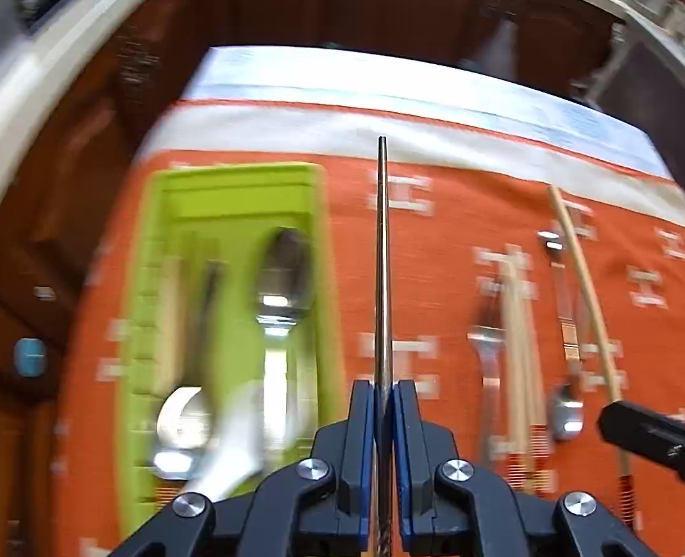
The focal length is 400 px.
Point to an orange cloth. Write "N/A" for anything that's not in the picture. -> (429, 276)
what's the real distance the spot at pixel (667, 374) to the spot at pixel (628, 113)
I need it in mm. -> 860 millimeters
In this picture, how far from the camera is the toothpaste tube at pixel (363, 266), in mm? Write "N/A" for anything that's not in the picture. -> N/A
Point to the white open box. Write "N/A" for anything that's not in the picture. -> N/A
